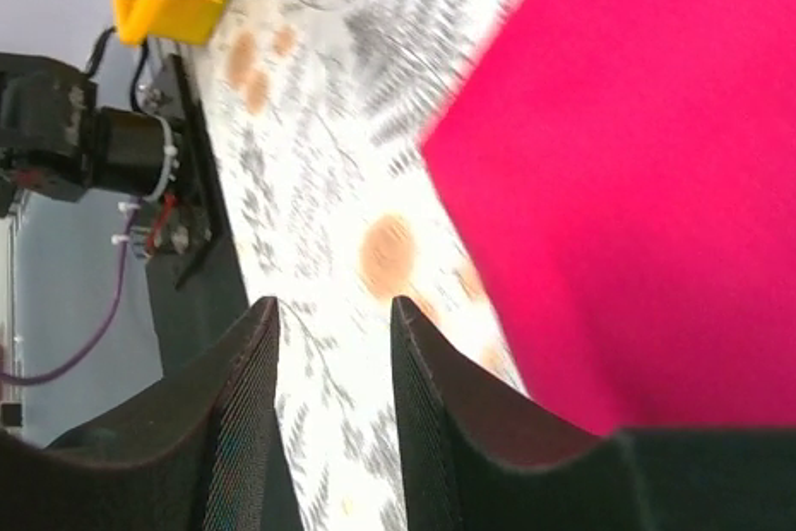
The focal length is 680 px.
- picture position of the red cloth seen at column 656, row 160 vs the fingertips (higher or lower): higher
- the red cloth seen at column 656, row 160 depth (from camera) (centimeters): 19
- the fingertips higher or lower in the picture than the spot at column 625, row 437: higher
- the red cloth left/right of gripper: right
